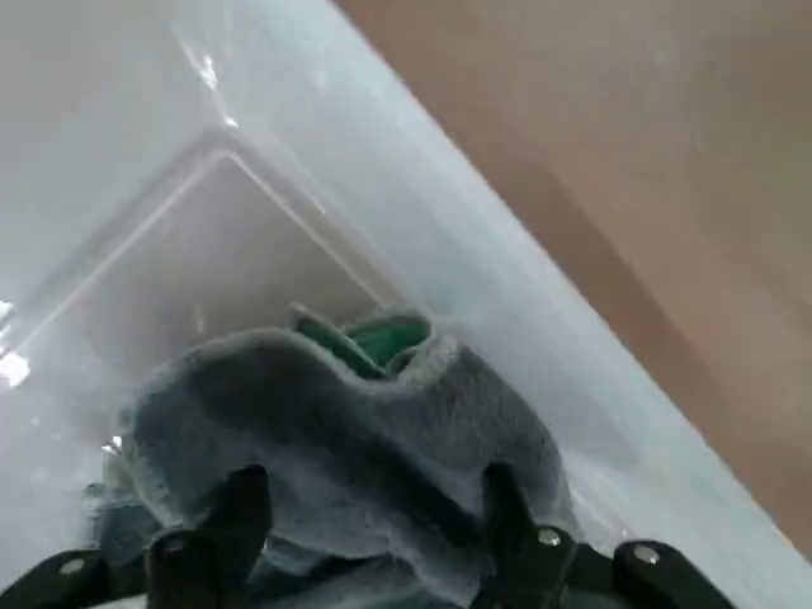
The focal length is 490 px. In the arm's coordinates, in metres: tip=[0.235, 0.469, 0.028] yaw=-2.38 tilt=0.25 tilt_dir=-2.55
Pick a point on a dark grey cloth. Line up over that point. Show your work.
Dark grey cloth: at (355, 437)
Where the gripper would land: (380, 478)
Gap right in the picture: about -0.010 m
Gap up in the picture: about 0.022 m
Picture right, in the arm's axes = (cos(yaw), sin(yaw)) = (cos(-2.38), sin(-2.38)) = (-0.724, -0.690)
Picture up, in the arm's axes = (-sin(yaw), cos(yaw)) = (0.690, -0.724)
Move = gap right * picture right + gap up * picture up = -0.010 * (-0.724, -0.690) + 0.022 * (0.690, -0.724) = (0.022, -0.009) m
Goal = tip + move = (0.235, 0.469) + (0.022, -0.009) = (0.257, 0.460) m
Distance to move = sqrt(0.022^2 + (-0.009)^2) = 0.024 m
Lined up already (within 0.02 m)? 0.024 >= 0.02, so no
